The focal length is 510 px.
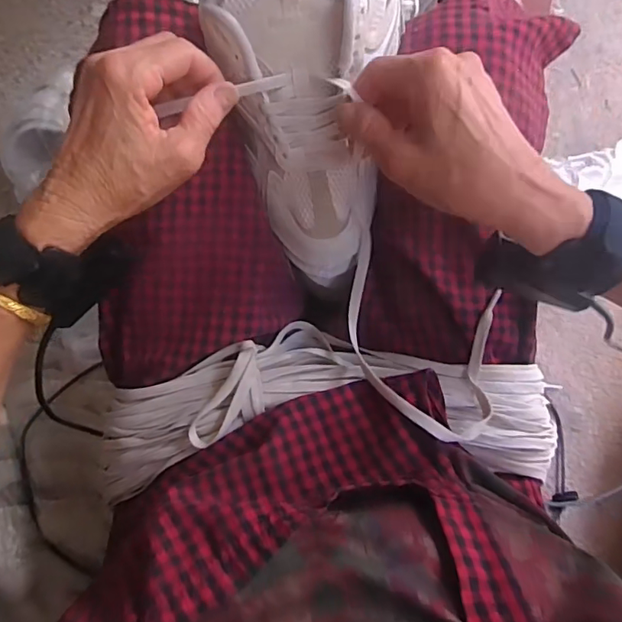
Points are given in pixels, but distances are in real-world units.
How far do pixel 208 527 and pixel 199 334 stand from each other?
0.485 feet

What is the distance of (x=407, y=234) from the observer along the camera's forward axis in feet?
1.212

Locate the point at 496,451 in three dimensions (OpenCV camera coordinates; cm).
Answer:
(13.3, 10.1, 36.6)

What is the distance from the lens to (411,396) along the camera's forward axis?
0.325 meters

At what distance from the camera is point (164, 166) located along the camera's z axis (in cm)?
29.5

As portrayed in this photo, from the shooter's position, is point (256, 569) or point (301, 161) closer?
point (256, 569)

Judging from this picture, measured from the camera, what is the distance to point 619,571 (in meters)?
0.737

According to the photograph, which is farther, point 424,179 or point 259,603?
point 424,179

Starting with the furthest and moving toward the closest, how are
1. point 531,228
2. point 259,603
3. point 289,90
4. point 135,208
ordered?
point 289,90 > point 135,208 > point 531,228 > point 259,603

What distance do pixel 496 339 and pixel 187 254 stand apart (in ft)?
0.762

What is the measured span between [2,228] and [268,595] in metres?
0.243

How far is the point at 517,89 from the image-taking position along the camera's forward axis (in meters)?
0.352

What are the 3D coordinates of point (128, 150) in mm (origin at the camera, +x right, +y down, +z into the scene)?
(-102, -90, 286)

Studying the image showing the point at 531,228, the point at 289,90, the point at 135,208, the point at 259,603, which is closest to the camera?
the point at 259,603

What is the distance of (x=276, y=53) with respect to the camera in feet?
1.055

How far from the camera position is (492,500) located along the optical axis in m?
0.307

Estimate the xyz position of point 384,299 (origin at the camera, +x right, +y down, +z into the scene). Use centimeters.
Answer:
(5.7, -0.9, 39.7)

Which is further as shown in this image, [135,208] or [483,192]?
[135,208]

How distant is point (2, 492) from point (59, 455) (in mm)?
70

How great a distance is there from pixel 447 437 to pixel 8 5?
1.177 meters

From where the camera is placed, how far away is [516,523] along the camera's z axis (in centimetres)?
28.6

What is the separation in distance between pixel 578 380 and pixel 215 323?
66.2cm

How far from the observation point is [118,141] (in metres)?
0.284
